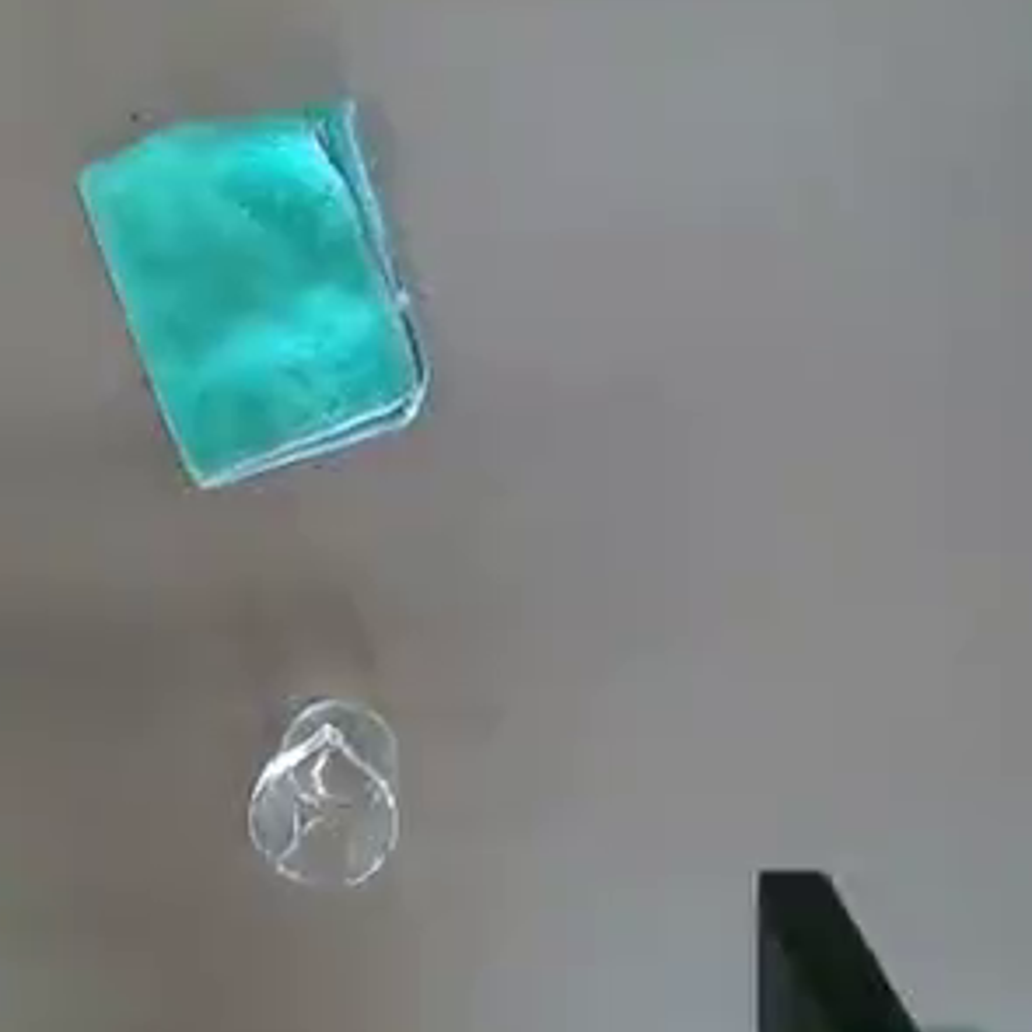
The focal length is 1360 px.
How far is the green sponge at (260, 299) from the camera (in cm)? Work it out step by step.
Real span ≈ 14.8 cm
Endpoints: (206, 121), (308, 456)
Span in pixels = √((308 − 206)² + (456 − 121)²) = 350 px
Depth = focal length × real span / span in pixels = 1360 × 14.8 / 350 = 57.5 cm
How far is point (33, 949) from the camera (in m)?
0.627
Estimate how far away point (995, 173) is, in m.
0.578
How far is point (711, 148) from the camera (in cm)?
57.9
